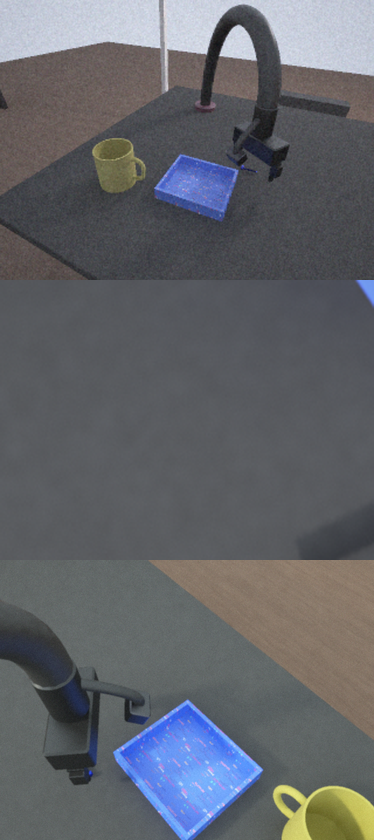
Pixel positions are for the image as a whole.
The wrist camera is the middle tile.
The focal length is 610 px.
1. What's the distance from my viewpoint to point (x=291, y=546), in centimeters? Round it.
12 centimeters
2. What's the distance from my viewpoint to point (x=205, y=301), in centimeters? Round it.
10 centimeters
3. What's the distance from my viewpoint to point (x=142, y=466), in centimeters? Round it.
12 centimeters
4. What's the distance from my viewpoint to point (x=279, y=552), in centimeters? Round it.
12 centimeters
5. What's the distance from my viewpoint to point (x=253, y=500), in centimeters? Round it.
12 centimeters
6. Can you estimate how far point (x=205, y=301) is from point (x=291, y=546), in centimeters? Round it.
5 centimeters
